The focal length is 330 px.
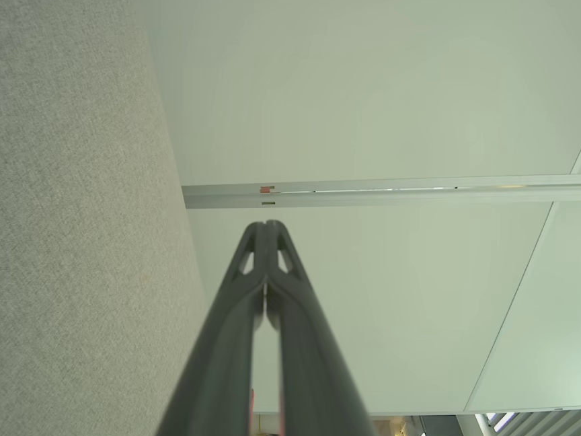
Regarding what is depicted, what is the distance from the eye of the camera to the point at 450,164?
0.777 metres

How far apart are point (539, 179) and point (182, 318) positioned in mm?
839

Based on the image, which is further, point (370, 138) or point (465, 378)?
point (465, 378)

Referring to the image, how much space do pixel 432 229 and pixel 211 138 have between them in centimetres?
60.0

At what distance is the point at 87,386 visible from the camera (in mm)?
232

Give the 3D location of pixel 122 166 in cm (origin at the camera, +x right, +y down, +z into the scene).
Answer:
(-15.6, -4.8, 28.7)

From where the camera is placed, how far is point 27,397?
6.93 inches

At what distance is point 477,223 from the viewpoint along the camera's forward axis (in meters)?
0.864

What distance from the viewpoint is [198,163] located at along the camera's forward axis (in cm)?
77.2

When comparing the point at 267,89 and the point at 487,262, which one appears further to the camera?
the point at 487,262

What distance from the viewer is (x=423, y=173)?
791 mm

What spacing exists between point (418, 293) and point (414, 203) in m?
0.312

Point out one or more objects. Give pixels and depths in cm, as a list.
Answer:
- pale wall panel (395, 82): 67.8 cm

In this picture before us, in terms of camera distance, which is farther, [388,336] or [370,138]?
[388,336]

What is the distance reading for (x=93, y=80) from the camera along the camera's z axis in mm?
243

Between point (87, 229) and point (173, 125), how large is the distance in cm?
54.2

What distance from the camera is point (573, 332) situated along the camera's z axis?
42.20 inches

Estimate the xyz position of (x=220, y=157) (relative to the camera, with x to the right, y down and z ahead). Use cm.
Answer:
(-16.6, -14.6, 76.4)
